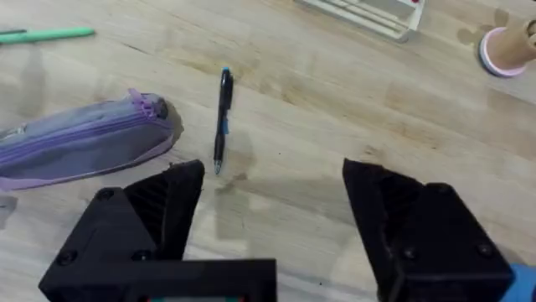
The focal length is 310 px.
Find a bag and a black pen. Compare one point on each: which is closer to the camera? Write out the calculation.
Bag: at (85, 143), depth ≈ 31.3 cm
Black pen: at (222, 118), depth ≈ 41.9 cm
Comparison: 31.3 < 41.9
Closer: bag
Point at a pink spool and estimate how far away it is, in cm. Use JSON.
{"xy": [502, 49], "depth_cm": 45.7}
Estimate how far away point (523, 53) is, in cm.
43.8
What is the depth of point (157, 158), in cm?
40.7
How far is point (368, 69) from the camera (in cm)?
46.2
